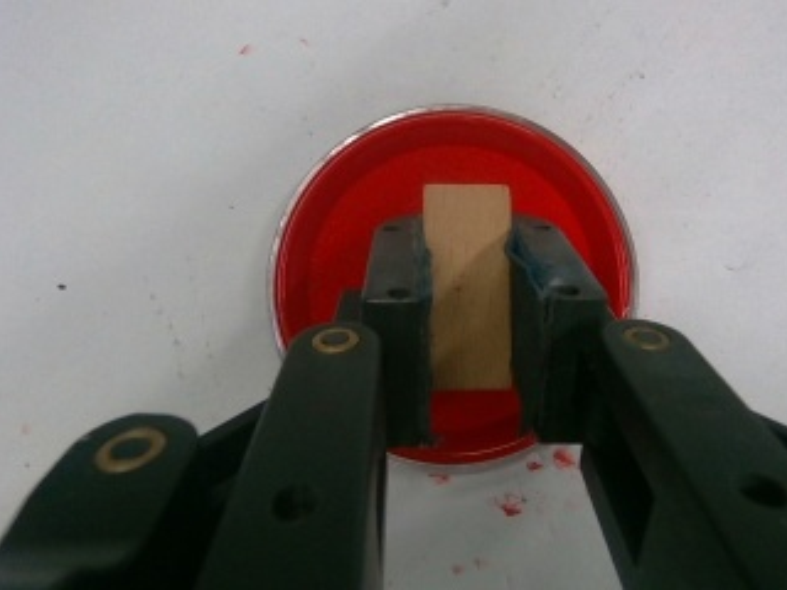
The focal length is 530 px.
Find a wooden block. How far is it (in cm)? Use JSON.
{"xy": [466, 207], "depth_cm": 10.3}
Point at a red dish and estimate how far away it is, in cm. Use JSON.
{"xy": [434, 146], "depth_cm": 11.9}
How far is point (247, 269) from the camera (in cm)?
13.2
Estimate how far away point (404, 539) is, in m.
0.125
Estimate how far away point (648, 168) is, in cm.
12.7
